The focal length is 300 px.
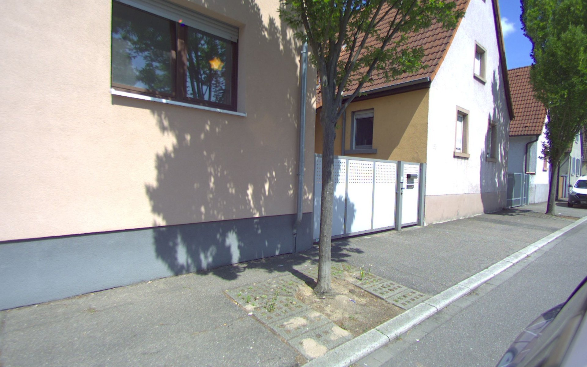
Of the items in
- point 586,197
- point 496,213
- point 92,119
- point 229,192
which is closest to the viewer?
point 92,119

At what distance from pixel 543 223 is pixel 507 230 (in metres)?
2.99

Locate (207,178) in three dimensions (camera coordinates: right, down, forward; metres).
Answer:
(-1.15, -0.02, 4.25)

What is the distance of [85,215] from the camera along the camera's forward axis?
330 centimetres

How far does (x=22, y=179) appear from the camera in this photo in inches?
117

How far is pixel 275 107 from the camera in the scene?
4.95 meters

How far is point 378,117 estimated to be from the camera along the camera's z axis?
9942 millimetres

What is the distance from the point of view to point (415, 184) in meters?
8.54

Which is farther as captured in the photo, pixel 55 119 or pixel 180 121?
pixel 180 121

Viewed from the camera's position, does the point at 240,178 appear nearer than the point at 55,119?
No

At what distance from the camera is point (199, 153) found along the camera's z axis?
415cm

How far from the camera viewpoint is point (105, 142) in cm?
341

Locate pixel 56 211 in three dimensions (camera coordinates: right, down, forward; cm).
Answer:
(-241, 31, 314)

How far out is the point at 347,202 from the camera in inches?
258

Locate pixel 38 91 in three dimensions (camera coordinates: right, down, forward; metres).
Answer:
(-2.49, -0.84, 3.01)

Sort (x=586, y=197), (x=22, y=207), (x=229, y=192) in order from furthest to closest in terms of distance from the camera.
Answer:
1. (x=586, y=197)
2. (x=229, y=192)
3. (x=22, y=207)

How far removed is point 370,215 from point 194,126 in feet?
15.4

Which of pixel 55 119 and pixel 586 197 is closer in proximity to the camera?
pixel 55 119

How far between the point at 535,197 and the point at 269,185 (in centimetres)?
1901

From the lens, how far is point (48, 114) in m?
3.07

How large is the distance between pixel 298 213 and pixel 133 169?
2703 millimetres

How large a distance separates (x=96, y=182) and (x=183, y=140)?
110 centimetres

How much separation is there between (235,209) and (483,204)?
36.2ft
